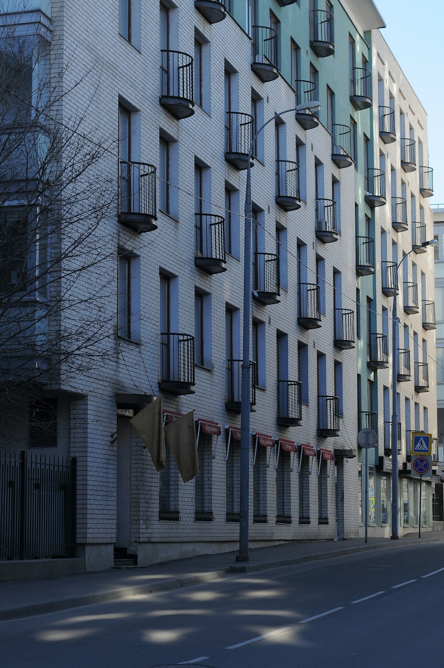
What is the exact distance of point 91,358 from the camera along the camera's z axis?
20.4 m

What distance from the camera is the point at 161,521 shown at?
24.7m

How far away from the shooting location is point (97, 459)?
2184 centimetres

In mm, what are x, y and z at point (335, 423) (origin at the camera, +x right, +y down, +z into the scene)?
(4092, 3255, 38872)

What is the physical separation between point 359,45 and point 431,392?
2136cm

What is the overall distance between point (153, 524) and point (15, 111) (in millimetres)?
10066

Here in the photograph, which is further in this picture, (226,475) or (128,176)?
(226,475)

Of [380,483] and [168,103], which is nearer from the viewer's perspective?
[168,103]

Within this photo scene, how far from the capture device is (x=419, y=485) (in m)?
56.3

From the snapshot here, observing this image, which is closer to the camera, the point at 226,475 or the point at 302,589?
the point at 302,589

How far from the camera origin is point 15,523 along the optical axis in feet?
63.4

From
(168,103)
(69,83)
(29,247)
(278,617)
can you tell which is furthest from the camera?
(168,103)

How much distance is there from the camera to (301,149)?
126 feet

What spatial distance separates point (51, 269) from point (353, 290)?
26.1 meters

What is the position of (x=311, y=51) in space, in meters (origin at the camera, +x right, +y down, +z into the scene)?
(3.26, -10.31, 39.32)

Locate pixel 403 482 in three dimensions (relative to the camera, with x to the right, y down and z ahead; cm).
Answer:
(909, 742, 5368)

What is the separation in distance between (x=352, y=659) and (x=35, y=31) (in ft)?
48.6

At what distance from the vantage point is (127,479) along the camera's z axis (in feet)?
78.3

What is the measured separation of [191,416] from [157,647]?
42.7 ft

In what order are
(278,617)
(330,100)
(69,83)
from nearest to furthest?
(278,617) → (69,83) → (330,100)

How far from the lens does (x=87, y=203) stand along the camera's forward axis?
21.0 m

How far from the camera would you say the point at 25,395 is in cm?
1990

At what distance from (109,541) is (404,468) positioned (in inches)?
1256
